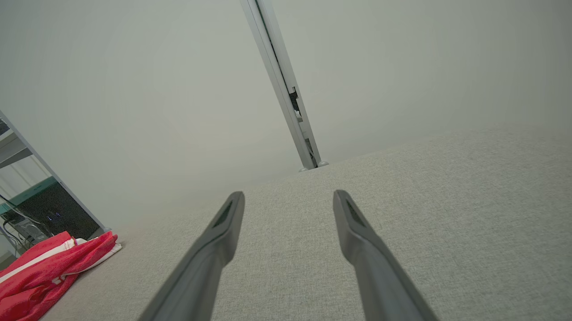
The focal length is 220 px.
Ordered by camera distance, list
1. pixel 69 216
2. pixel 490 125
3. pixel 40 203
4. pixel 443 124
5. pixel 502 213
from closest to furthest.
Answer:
pixel 502 213
pixel 490 125
pixel 443 124
pixel 40 203
pixel 69 216

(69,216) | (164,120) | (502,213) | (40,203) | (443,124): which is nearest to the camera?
(502,213)

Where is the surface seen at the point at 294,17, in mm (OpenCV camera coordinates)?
(26, -417, 563)

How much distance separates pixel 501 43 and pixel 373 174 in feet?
1.835

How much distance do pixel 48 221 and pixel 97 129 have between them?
1258 millimetres

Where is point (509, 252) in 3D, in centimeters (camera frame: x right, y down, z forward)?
(19.6, 6.5, 18.4)

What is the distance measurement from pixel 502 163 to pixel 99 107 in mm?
1027

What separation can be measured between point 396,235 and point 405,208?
0.152 ft

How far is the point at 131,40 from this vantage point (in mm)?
616

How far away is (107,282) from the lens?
357mm

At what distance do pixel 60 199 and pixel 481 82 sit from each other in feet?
7.910

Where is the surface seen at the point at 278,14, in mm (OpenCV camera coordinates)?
(-16, -423, 564)

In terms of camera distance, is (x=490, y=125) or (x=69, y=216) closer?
(x=490, y=125)

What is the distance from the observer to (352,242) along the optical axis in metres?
0.081

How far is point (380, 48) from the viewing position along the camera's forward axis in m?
0.576

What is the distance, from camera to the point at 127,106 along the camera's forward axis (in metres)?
0.714

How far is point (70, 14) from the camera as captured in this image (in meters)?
0.587

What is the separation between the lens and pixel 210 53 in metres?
0.620

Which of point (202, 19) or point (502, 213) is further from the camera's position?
point (202, 19)

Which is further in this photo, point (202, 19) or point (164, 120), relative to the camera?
point (164, 120)

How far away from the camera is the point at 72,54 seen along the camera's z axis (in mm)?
642

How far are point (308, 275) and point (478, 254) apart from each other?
0.159m

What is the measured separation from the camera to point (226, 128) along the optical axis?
0.724 m
